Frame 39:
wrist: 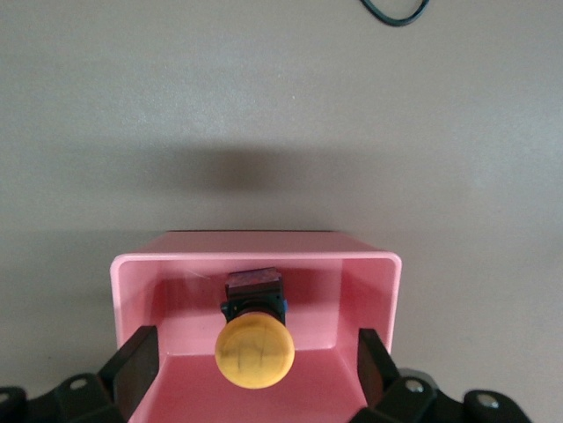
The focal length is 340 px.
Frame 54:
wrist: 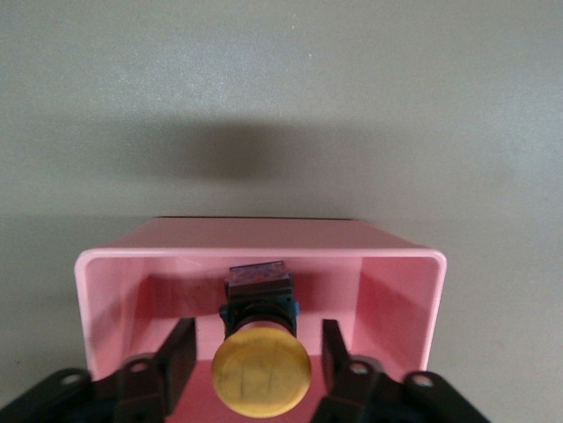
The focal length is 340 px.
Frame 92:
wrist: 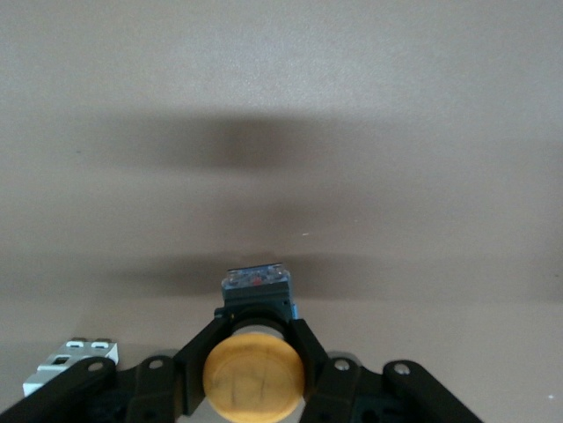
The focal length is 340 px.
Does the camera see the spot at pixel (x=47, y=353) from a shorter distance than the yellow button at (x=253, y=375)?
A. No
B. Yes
A
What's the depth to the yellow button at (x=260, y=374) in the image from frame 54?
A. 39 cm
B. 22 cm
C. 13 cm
C
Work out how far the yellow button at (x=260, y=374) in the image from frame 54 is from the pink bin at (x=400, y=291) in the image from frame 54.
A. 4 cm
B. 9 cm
B
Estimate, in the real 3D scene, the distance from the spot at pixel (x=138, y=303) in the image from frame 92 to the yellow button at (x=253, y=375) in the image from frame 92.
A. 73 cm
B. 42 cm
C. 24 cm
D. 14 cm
D
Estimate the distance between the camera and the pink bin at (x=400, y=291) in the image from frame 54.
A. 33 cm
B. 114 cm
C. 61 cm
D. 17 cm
D
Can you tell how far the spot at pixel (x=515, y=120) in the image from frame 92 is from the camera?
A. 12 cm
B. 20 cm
B
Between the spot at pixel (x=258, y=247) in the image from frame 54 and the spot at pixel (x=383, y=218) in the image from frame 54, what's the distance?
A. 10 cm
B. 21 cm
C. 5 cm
A
